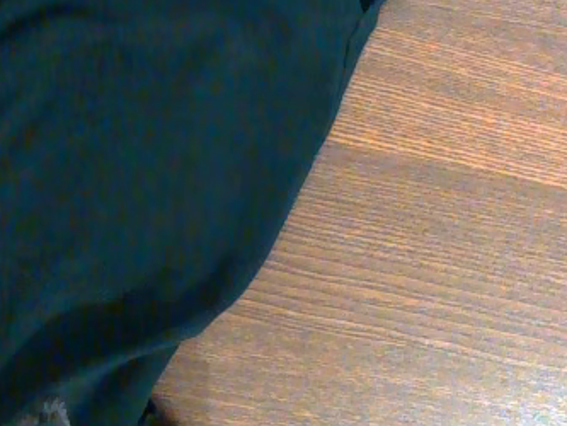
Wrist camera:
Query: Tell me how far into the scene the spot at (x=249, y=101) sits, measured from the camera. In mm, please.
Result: The spot at (x=249, y=101) sits about 298 mm away.
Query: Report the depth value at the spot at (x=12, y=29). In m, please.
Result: Depth: 0.299 m.
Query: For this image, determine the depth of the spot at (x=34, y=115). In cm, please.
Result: The depth is 29.7 cm.
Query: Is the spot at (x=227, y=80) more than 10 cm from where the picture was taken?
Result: yes
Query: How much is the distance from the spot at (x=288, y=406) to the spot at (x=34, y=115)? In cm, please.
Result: Roughly 19.9 cm.
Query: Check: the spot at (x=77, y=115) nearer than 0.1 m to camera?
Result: no
